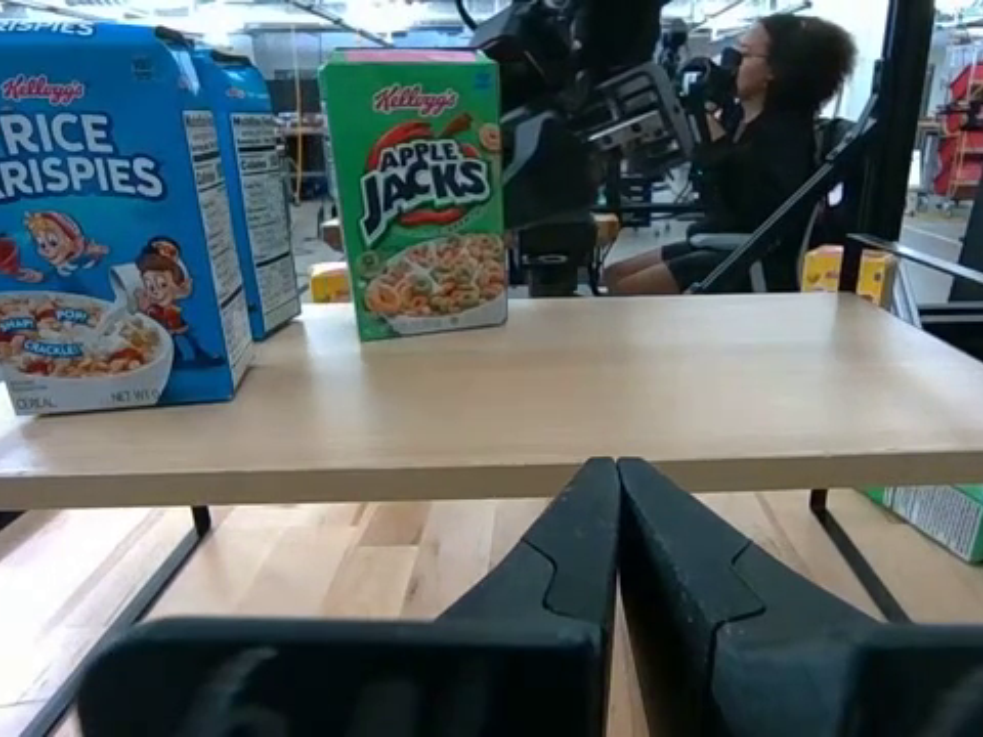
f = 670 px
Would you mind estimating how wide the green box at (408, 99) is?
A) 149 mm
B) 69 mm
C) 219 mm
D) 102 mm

B

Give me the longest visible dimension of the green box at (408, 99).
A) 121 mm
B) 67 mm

A

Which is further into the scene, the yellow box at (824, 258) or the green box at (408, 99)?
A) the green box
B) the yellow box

B

